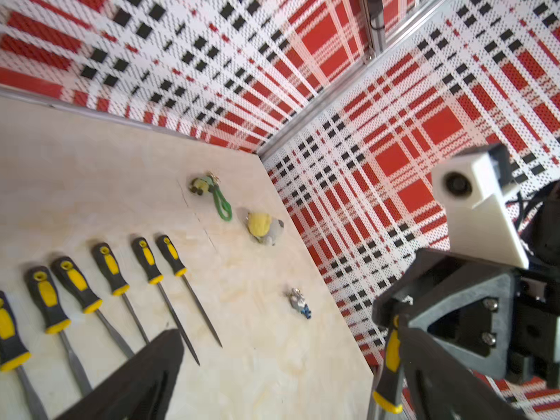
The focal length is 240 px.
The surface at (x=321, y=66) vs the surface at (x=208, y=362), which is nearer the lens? the surface at (x=208, y=362)
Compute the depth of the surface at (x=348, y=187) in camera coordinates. 0.740 m
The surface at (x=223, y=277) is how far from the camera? 0.421 m
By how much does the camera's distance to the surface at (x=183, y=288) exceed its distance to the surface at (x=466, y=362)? 0.211 m
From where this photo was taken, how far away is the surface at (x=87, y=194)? 0.316 m
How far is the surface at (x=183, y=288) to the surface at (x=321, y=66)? 0.584 m
